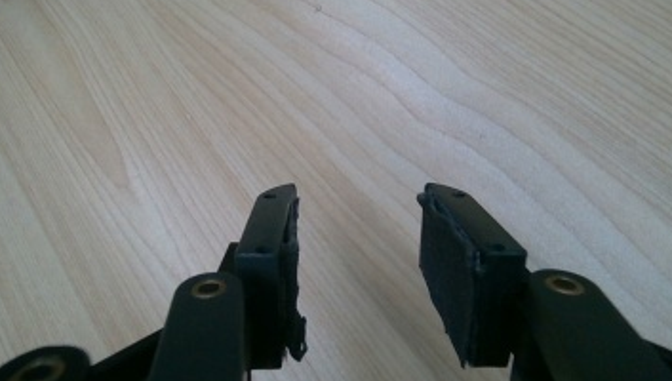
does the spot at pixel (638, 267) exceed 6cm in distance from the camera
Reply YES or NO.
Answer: YES
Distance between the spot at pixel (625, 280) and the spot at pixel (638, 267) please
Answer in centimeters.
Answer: 0.6cm
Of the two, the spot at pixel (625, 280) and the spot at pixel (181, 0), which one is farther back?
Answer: The spot at pixel (181, 0)
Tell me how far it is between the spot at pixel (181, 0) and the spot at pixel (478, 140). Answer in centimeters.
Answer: 15.2cm
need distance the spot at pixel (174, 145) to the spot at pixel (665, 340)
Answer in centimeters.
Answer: 18.6cm
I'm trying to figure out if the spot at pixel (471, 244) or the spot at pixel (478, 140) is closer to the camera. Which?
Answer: The spot at pixel (471, 244)
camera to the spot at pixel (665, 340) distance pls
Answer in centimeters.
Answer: 12.9cm
